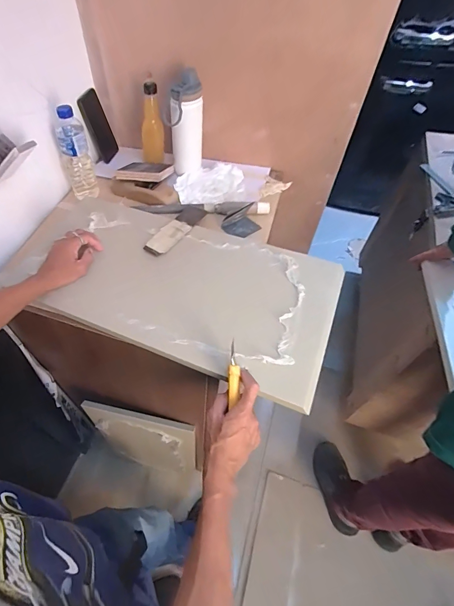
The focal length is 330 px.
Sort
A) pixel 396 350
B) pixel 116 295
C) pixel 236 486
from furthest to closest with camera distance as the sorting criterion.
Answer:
pixel 236 486 → pixel 396 350 → pixel 116 295

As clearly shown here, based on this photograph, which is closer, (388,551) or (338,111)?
(338,111)

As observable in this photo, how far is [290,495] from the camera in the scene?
1.297m

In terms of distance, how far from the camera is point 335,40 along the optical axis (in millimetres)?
713

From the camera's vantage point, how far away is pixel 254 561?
1163 mm

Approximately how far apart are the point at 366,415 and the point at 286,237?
0.754 meters

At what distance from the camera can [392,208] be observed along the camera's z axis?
5.776 feet

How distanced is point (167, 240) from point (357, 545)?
1.275 m

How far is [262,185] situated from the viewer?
0.883m

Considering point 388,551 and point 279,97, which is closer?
point 279,97

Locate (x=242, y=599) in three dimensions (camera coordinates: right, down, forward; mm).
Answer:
(30, 965, 1099)

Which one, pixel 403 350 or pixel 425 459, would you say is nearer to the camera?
pixel 425 459

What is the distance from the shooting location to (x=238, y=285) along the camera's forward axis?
2.095 feet

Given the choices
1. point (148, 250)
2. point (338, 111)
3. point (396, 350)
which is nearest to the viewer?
point (148, 250)

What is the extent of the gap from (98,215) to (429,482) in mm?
954

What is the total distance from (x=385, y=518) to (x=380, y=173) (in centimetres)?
201.6

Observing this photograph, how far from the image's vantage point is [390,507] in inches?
37.73

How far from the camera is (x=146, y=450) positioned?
3.703ft

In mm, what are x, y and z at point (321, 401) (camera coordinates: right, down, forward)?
(374, 429, 1546)

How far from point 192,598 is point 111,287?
1.575ft

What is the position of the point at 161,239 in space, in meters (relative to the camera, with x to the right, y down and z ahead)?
(-0.154, -0.136, 0.706)

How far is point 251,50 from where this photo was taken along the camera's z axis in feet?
2.582

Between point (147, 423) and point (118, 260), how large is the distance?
0.451 m
